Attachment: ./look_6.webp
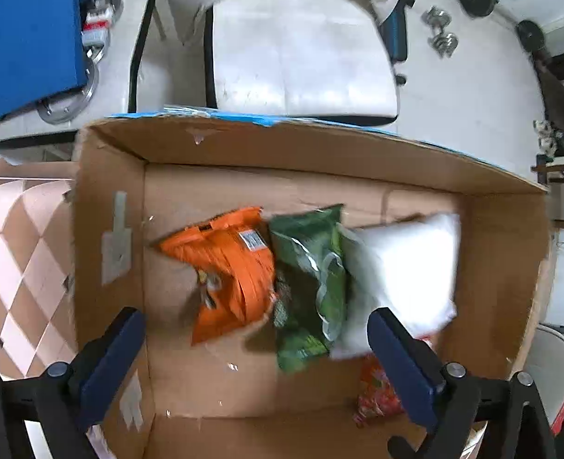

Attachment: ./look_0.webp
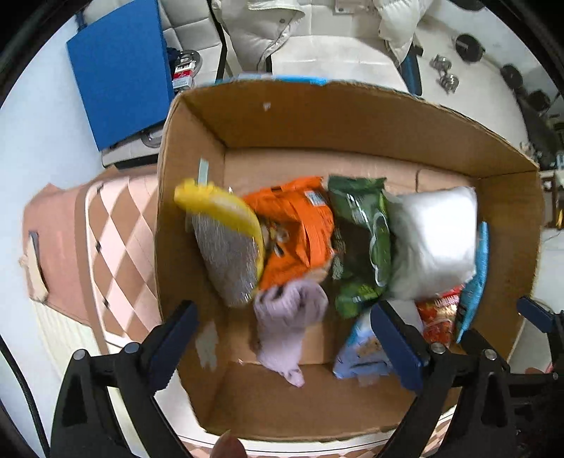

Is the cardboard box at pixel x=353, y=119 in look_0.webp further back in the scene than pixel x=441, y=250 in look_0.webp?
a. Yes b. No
b
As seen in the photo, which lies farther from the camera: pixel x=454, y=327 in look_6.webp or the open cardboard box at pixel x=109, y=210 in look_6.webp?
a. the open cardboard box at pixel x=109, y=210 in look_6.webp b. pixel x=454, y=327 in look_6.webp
b
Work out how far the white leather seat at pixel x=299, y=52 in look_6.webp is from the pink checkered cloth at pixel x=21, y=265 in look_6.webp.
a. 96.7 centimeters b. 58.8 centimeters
b
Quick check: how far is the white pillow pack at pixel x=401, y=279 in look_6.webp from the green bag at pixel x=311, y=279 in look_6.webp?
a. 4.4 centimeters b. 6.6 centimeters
b
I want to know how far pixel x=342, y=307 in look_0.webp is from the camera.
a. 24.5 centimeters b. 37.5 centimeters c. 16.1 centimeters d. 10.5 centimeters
c
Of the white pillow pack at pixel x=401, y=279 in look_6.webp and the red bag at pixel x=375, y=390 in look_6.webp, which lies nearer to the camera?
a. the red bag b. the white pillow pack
b
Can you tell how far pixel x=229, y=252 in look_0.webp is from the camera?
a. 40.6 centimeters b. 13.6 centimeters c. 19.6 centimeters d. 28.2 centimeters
b
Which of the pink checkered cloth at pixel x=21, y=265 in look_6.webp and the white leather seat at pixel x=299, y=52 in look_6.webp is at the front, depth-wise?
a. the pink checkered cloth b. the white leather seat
a
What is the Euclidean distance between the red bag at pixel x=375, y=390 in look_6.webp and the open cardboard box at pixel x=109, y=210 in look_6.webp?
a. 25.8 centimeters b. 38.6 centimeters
a
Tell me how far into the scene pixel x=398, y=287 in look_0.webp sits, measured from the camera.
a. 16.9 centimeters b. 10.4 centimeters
a
